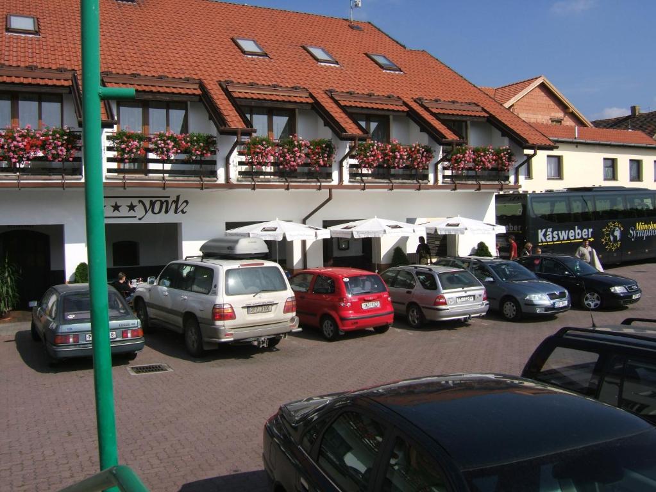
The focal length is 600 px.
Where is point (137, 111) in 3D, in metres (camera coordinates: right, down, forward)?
(-5.61, -3.98, 17.56)

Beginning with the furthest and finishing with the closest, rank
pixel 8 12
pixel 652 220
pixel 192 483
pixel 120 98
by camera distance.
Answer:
pixel 652 220
pixel 8 12
pixel 192 483
pixel 120 98

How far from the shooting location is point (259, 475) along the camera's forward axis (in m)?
6.15

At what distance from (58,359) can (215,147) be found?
846cm

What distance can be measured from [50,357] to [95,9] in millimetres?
8729

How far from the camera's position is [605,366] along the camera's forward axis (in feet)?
15.9

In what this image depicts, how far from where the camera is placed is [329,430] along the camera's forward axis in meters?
4.04

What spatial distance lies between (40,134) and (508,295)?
12865 millimetres

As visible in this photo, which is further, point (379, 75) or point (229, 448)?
point (379, 75)

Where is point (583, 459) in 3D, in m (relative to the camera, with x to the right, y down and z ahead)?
(1.29, 1.08, 3.02)

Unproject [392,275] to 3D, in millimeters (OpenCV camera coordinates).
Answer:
(1758, 800, 16344)

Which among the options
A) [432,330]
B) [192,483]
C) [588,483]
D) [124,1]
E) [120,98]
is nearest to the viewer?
[588,483]

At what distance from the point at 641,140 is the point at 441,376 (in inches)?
1604

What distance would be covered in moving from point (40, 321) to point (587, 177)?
3121 cm

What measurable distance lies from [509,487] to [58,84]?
1612 cm

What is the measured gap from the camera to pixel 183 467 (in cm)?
639

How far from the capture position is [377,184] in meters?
20.0

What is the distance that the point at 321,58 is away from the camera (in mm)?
23062

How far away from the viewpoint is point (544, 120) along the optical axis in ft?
138

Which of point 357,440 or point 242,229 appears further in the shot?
point 242,229

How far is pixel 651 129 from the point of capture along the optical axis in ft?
149

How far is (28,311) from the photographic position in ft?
56.8

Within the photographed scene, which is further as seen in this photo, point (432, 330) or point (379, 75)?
point (379, 75)
